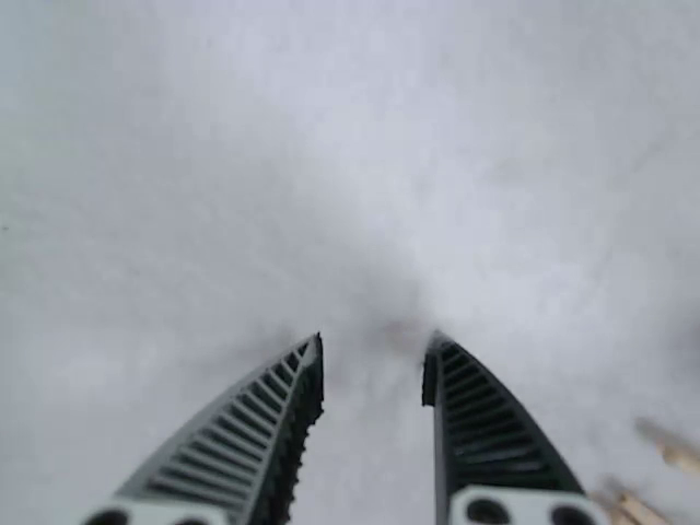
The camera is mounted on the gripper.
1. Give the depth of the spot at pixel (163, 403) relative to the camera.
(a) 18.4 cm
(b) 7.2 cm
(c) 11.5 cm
c
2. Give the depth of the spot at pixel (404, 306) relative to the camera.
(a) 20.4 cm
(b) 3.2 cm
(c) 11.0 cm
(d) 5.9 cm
c
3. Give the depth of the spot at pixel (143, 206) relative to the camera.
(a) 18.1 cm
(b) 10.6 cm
b
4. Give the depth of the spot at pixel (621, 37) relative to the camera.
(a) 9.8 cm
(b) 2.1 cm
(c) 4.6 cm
a
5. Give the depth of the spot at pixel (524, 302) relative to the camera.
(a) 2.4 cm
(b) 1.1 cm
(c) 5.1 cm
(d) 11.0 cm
d
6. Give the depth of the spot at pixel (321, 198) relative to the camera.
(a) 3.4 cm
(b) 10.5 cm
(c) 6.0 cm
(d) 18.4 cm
b
